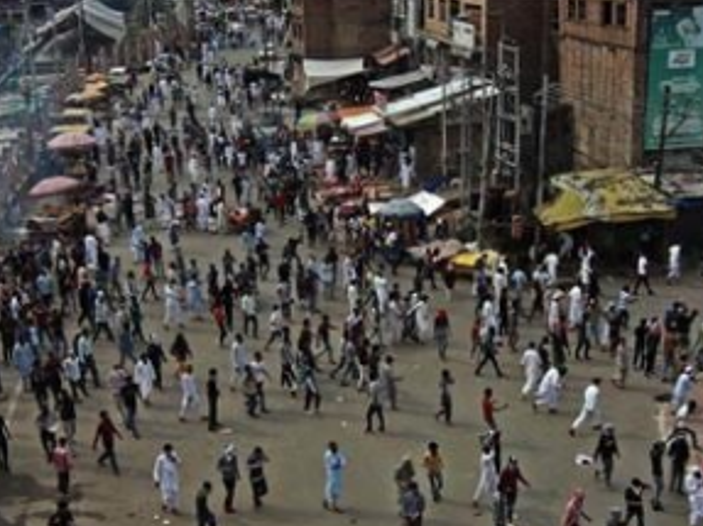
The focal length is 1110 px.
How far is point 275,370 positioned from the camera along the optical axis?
2246 centimetres

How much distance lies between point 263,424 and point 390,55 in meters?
31.4

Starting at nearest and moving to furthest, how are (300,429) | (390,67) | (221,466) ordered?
(221,466) → (300,429) → (390,67)

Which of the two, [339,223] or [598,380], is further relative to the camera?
[339,223]

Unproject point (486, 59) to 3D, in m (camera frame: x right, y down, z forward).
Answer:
(4.41, -6.60, 36.10)

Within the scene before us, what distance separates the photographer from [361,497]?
17217mm

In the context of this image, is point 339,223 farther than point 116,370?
Yes

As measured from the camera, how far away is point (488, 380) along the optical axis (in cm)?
2172

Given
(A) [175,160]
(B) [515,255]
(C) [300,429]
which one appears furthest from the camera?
(A) [175,160]

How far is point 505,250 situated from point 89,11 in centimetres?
5182

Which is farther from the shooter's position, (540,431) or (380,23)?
(380,23)

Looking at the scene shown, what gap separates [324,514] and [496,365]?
6.29 m

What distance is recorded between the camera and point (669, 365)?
21.4 meters

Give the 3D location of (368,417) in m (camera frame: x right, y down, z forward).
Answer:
(0.32, 2.74, 19.54)

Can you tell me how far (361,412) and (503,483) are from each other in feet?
16.6

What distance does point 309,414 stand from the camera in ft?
66.7

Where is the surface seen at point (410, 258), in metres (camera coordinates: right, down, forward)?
(1.55, -0.12, 28.85)

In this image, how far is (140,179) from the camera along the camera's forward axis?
38214 mm

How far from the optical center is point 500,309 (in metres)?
23.4

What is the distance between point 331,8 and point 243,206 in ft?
71.9

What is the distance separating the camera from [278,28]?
78058 mm

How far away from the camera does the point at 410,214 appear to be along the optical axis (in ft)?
97.0

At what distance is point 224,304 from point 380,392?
577 cm
